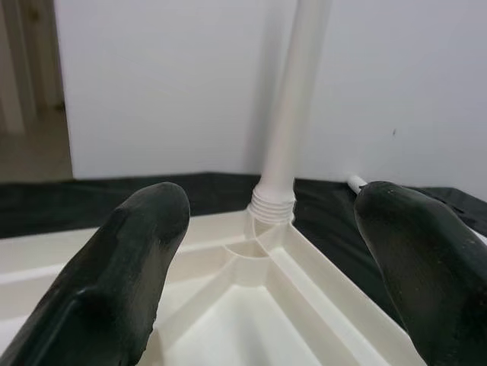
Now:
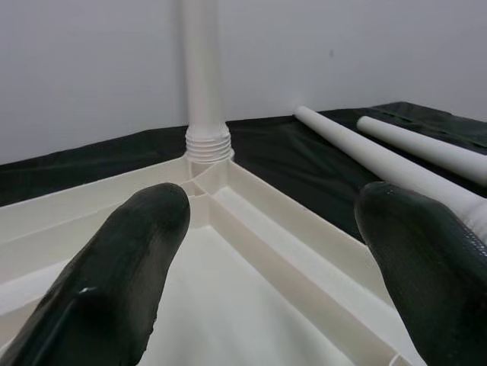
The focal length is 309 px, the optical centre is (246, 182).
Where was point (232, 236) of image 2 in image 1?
[287, 305]
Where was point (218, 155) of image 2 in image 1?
[281, 217]
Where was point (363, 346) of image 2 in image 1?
out of view
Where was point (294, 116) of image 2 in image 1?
[346, 183]
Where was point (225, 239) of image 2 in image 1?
[278, 305]
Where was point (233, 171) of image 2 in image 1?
[290, 234]
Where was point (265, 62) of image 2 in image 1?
[331, 131]
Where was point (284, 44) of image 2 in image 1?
[351, 118]
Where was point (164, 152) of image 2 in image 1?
[223, 198]
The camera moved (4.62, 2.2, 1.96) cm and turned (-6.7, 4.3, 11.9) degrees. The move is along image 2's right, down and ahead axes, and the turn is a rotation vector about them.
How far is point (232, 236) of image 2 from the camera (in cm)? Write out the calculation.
In image 1: (287, 305)
Lens distortion: small
With the camera's turn undone = (287, 305) rotated by (6.7, -4.3, -11.9) degrees = (282, 256)
Shift in x = 282 − 232 = 50 px
Pixels from centre = 282 − 246 = 36 px
Depth = (focal length × move right − pixels from centre × move ahead) ÷ shift = (309 × 4.62 − 36 × 1.96) ÷ 50 = (1427.58 − 70.56) ÷ 50 = 1357.02 ÷ 50 = 27.1 cm
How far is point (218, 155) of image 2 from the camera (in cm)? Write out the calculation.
In image 1: (281, 217)
Lens distortion: small
With the camera's turn undone = (281, 217) rotated by (6.7, -4.3, -11.9) degrees = (260, 175)
Shift in x = 260 − 218 = 42 px
Pixels from centre = 260 − 246 = 14 px
Depth = (focal length × move right − pixels from centre × move ahead) ÷ shift = (309 × 4.62 − 14 × 1.96) ÷ 42 = (1427.58 − 27.44) ÷ 42 = 1400.14 ÷ 42 = 33.3 cm
